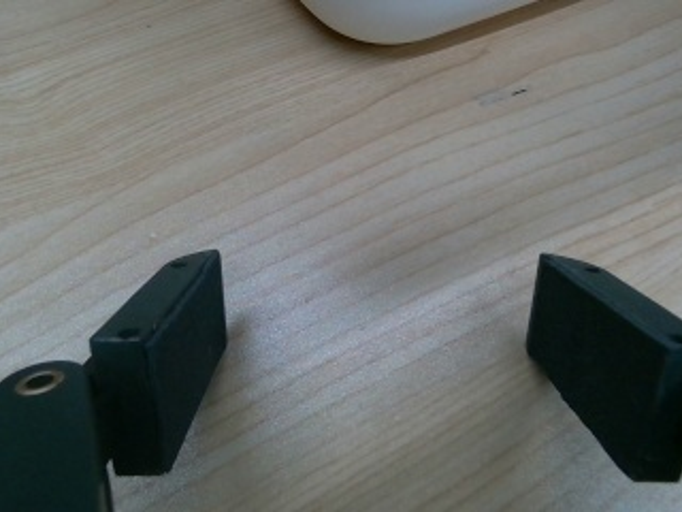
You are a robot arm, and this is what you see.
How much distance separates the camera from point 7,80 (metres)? 0.146 metres
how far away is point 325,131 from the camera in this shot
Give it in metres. 0.138 metres
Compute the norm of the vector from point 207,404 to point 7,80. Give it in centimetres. 12.7 centimetres
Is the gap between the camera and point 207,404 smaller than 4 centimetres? no
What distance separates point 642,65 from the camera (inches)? 6.1 inches
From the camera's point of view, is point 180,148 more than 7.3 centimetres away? yes
